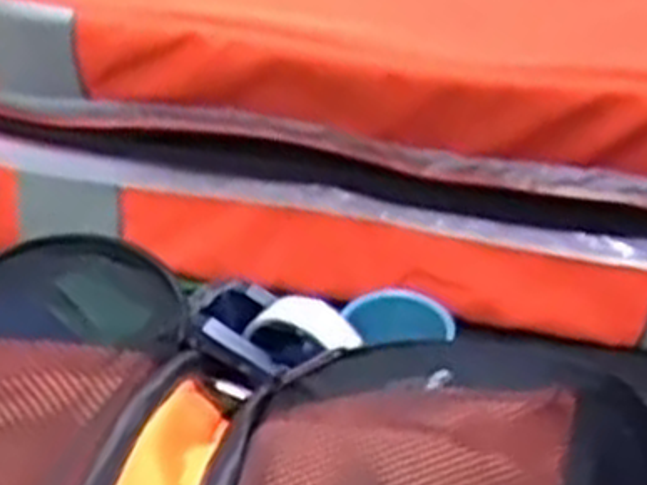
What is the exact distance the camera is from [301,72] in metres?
0.871

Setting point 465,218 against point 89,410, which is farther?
point 465,218

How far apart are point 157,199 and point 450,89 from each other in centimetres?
24.2

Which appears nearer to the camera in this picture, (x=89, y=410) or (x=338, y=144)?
(x=89, y=410)

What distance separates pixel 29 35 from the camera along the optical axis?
3.037 ft

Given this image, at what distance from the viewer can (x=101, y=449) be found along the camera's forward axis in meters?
0.370

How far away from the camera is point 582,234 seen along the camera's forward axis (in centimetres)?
90.6

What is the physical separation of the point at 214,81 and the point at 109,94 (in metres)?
0.104

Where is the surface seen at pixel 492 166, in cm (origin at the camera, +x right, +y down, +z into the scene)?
(12.0, -5.4, 90.2)

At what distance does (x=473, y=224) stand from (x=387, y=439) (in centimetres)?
54.1

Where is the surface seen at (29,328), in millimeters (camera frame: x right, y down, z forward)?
(-109, 32, 470)

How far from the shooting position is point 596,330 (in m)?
0.938

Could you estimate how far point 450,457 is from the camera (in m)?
0.389

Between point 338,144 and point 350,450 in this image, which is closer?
point 350,450

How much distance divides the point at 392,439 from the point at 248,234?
590 mm

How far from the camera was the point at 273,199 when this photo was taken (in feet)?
3.102

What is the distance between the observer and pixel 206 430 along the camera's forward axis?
39.4cm

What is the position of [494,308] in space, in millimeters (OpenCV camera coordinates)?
(127, 49, 938)

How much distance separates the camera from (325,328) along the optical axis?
2.469ft

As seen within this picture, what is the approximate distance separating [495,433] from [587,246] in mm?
533

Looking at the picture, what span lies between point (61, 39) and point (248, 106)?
14.3cm
